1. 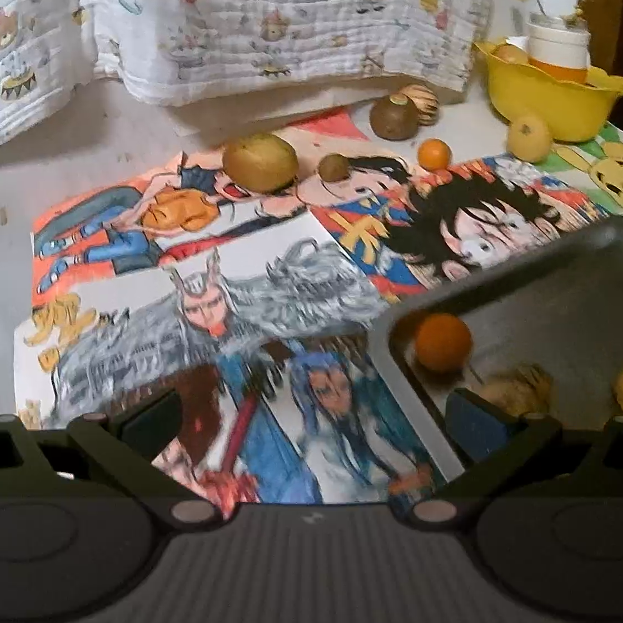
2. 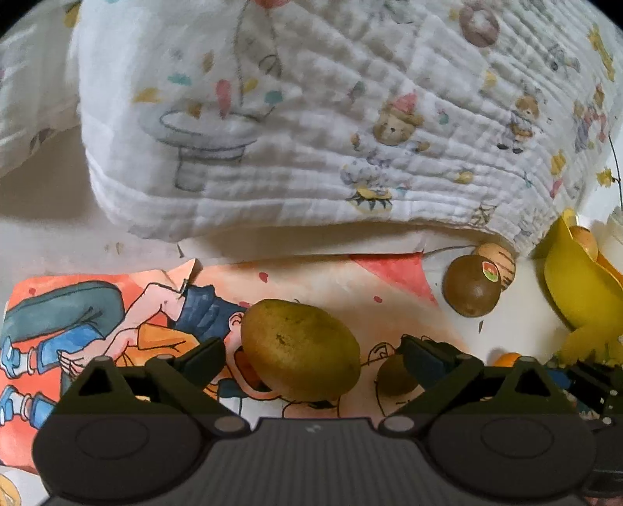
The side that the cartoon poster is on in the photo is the left.
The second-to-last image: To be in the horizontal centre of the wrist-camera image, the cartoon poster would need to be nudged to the left.
